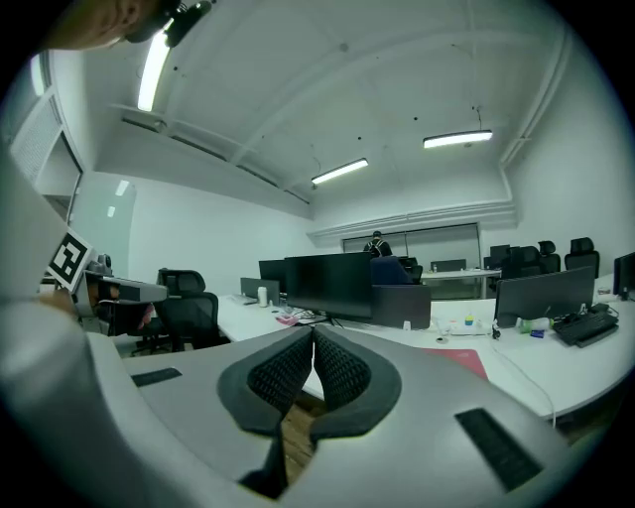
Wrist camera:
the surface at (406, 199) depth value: 3.15 meters
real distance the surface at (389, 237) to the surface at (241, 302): 3.56 meters
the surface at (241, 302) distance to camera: 1.50 meters
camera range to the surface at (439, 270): 2.69 meters
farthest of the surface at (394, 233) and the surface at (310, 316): the surface at (394, 233)
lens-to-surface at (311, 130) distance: 2.24 meters
